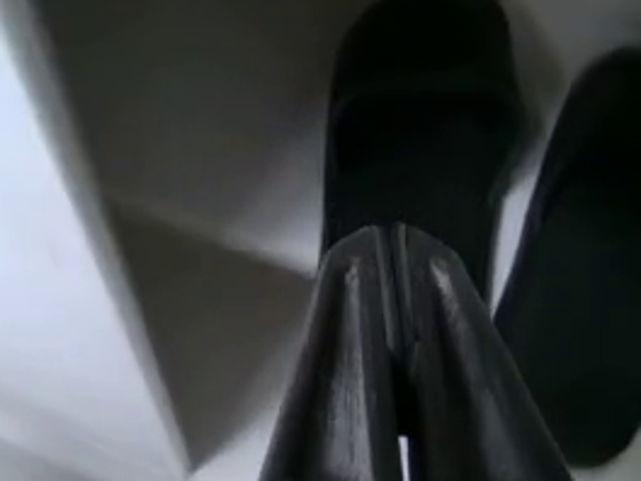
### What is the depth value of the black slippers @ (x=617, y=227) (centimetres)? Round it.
30

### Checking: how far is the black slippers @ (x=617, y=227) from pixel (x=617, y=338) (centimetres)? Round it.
4

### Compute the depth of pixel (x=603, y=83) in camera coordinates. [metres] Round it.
0.34

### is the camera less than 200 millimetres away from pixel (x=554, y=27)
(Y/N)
N

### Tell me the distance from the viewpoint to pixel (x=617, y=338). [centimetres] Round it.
29

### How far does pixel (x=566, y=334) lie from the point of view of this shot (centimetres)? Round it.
29

